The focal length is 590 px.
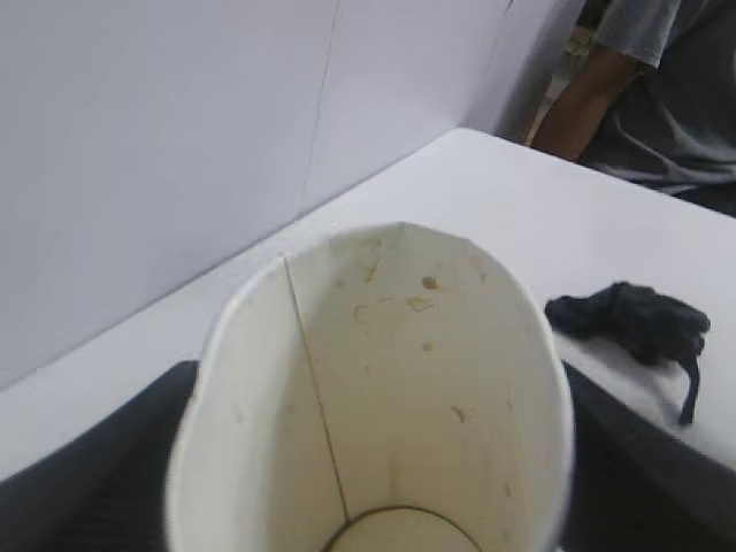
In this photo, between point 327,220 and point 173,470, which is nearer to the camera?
point 173,470

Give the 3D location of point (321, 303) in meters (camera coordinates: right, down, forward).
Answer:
(-0.014, 0.011, 0.151)

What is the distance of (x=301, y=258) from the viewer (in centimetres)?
14.4

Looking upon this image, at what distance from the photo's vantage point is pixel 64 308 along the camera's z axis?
1.084 feet

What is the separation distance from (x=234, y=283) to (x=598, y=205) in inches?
16.00

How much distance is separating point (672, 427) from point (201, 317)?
0.313 metres

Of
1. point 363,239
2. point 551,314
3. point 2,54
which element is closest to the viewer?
point 363,239

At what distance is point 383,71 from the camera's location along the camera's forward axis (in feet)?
1.679

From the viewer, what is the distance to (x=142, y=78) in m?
0.296

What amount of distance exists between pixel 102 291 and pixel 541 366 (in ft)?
0.991

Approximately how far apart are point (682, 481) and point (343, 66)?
0.419m

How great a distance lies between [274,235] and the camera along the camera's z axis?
489 millimetres

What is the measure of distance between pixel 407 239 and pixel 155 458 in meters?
0.080

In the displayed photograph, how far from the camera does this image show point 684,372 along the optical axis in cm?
42.4

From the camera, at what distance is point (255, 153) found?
1.346 feet

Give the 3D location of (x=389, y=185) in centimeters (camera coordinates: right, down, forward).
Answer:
(1.4, -7.5, 59.9)

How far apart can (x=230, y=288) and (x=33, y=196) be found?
6.64 inches

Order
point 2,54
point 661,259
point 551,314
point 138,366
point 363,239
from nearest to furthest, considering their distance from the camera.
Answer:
point 363,239 < point 2,54 < point 138,366 < point 551,314 < point 661,259

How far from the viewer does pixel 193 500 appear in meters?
0.103

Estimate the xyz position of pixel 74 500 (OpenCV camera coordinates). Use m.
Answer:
(-0.036, 0.029, 0.071)

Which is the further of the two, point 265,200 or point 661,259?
point 661,259

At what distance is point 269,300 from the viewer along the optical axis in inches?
5.48
